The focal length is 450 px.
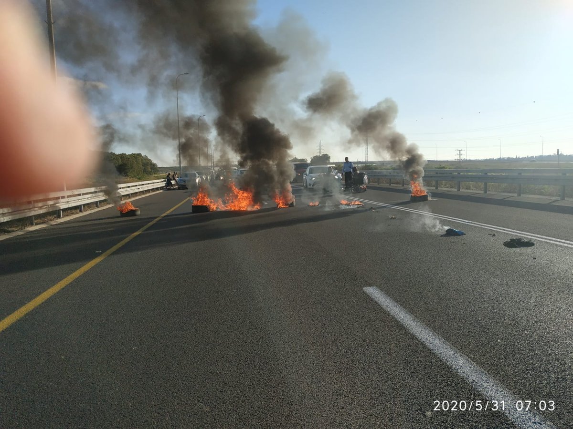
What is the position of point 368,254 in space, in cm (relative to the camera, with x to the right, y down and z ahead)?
(137, 67, 739)

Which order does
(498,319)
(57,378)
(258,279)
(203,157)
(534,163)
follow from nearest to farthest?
(57,378), (498,319), (258,279), (203,157), (534,163)

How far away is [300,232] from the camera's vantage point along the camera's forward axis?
33.6ft

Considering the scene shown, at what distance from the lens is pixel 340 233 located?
32.4 feet

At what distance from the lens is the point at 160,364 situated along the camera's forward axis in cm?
337

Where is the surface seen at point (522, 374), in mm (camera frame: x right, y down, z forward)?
(1607, 1091, 3035)

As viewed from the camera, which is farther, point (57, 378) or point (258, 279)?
point (258, 279)

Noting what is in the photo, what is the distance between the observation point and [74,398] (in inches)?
114

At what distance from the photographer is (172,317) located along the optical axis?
4.48 meters

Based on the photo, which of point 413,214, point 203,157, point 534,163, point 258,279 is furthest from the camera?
point 534,163

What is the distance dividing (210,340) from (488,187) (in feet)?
75.3

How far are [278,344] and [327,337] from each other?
0.44 m

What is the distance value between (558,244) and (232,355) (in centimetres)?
662

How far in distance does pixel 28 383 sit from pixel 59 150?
1196cm

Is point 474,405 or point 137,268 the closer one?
point 474,405

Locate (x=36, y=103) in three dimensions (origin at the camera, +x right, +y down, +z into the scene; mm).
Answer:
(-7285, -3229, 12969)

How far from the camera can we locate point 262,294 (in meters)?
5.23

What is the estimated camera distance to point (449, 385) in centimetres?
290

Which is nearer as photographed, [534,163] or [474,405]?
[474,405]

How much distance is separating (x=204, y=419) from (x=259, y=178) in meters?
13.9

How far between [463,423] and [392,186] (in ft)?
94.1

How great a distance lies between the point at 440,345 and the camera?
3527mm

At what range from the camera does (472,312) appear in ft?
14.3
